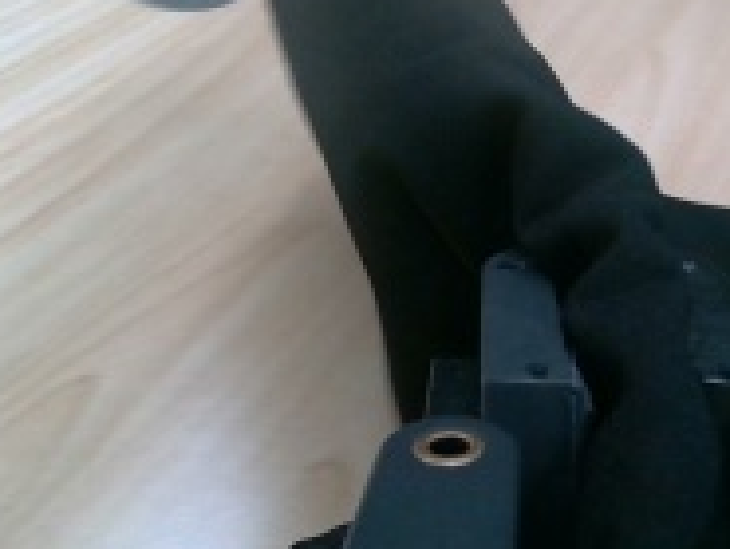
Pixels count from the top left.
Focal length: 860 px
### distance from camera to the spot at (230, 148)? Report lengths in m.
approximately 0.287 meters

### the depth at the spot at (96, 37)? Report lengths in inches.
approximately 12.3 inches

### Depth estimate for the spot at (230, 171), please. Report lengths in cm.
approximately 28.1 centimeters

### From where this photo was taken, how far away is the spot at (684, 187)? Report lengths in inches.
approximately 11.9 inches

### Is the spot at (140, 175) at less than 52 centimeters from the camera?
yes

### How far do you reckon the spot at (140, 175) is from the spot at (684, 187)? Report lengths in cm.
approximately 18.6 centimeters

